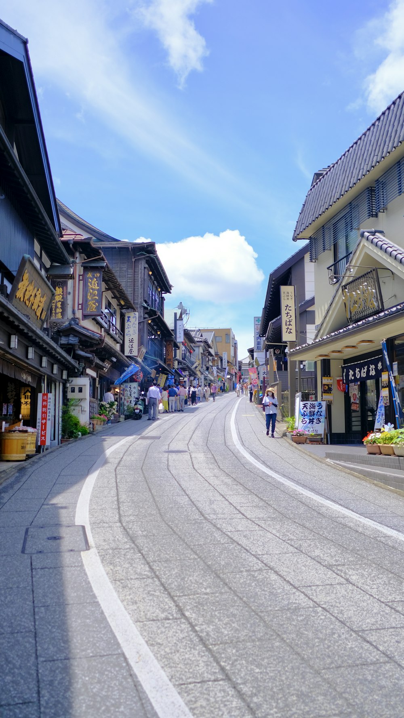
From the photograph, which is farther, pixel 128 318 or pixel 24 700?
pixel 128 318

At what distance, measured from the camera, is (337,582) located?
494 centimetres

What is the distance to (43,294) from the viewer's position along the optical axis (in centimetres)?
1478

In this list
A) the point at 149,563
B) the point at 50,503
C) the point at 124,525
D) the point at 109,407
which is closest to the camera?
the point at 149,563

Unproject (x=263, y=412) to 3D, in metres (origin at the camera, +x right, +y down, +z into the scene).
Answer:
(4.09, 3.59, 36.91)

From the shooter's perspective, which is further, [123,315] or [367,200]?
[123,315]

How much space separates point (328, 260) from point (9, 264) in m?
11.4

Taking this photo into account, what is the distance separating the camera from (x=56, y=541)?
6.23 meters

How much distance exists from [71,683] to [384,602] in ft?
8.49

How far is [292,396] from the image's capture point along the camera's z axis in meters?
26.0

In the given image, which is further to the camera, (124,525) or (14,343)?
(14,343)

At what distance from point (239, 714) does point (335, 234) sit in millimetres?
18089

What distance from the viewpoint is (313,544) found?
6.19 meters

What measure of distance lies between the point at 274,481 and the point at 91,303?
14.3 meters

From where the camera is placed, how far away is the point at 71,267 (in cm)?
1955

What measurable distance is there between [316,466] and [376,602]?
28.4ft

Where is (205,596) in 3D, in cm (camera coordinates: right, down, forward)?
(2, 195, 455)

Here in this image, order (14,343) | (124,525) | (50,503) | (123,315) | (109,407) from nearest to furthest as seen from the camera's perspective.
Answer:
(124,525) < (50,503) < (14,343) < (109,407) < (123,315)

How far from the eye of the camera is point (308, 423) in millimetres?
18047

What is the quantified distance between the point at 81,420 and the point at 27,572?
1739cm

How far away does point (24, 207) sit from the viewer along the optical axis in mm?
14805

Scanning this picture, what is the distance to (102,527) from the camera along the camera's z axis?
690cm

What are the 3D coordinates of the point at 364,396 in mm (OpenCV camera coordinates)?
(5290, 1236, 17969)
